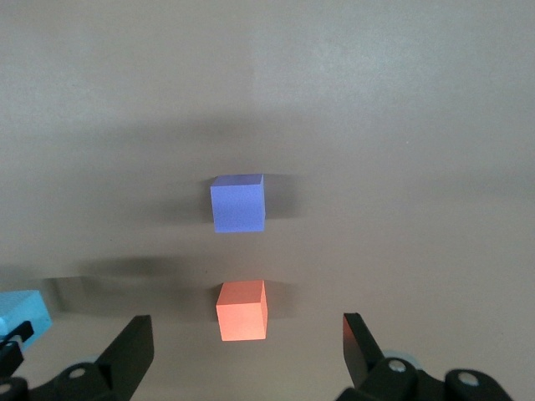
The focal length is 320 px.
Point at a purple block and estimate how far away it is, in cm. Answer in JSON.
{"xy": [238, 203], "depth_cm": 39.0}
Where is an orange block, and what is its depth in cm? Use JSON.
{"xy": [242, 311], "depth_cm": 43.9}
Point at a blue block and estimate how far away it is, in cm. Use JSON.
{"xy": [21, 314], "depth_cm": 41.2}
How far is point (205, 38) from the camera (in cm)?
38.8
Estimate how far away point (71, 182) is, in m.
0.455
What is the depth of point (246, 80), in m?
0.401
